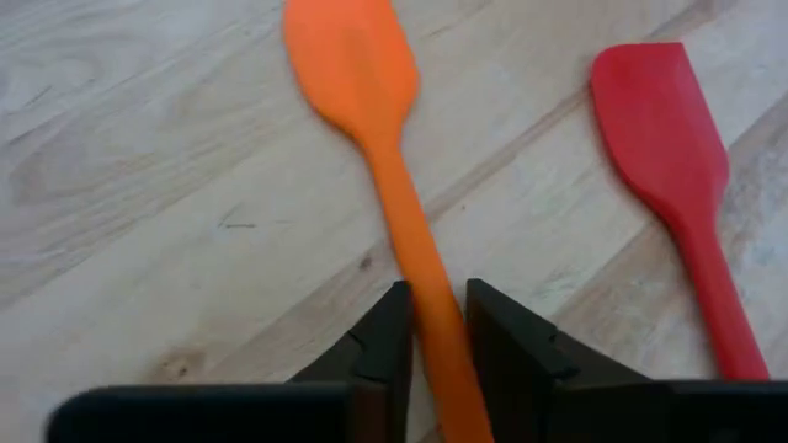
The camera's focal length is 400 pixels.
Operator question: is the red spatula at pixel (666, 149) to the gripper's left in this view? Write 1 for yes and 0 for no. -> 0
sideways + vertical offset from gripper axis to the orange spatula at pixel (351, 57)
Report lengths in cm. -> 2.2 cm to the left, then 6.1 cm up.
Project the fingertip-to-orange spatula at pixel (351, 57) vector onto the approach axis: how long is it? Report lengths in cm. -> Approx. 1.9 cm.
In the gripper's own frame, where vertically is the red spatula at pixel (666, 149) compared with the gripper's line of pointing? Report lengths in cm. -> 4.0 cm up.
